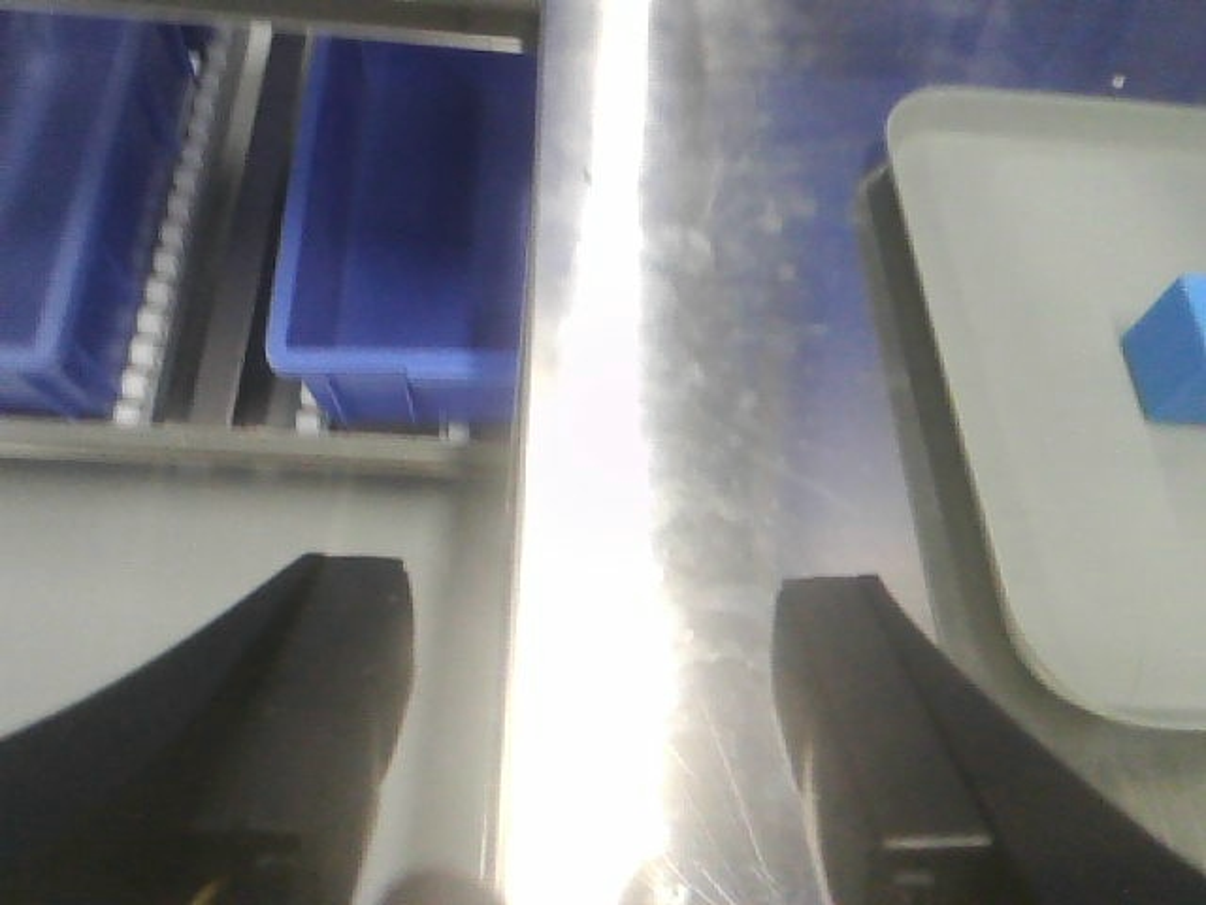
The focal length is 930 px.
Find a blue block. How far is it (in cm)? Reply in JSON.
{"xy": [1165, 344], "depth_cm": 29.7}
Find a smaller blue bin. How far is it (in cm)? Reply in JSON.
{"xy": [396, 315], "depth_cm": 90.5}
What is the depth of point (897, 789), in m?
0.08
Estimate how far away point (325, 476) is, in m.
1.03
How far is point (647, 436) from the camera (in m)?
0.29
